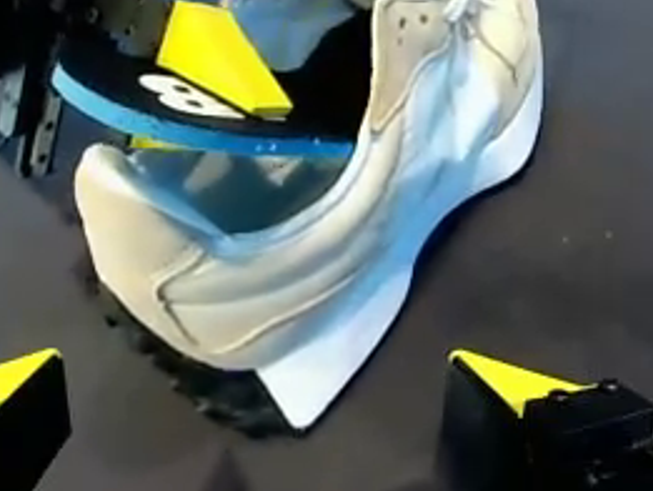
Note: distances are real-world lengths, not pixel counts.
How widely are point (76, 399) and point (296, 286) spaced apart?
14.4cm

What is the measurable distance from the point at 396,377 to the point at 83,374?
0.495ft

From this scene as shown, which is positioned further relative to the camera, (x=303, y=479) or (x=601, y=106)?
(x=601, y=106)

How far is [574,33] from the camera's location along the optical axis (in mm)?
296

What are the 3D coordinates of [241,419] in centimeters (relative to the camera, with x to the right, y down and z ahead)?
(-3.4, 7.4, 21.2)

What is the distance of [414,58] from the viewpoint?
0.167 metres

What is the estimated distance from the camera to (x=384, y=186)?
0.166 meters

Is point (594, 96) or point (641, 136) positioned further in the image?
point (594, 96)

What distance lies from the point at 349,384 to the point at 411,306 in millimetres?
42

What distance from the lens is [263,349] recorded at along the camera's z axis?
17.7cm

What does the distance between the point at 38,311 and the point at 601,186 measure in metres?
0.306

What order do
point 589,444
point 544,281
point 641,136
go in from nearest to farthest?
point 589,444, point 544,281, point 641,136

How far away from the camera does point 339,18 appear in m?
0.215

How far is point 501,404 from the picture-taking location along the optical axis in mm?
89

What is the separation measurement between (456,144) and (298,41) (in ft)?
0.259

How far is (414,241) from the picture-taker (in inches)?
8.13

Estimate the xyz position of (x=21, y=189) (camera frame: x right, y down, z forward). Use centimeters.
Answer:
(-22.5, -3.6, 34.4)

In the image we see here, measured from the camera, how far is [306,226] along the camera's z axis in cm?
15.8

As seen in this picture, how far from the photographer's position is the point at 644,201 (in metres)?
0.220

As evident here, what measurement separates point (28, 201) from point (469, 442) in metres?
0.340

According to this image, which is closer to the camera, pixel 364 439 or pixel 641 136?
pixel 364 439

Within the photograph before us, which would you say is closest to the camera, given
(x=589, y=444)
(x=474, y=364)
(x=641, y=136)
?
(x=589, y=444)

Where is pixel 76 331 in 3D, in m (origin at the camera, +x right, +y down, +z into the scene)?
(-0.130, 0.050, 0.257)
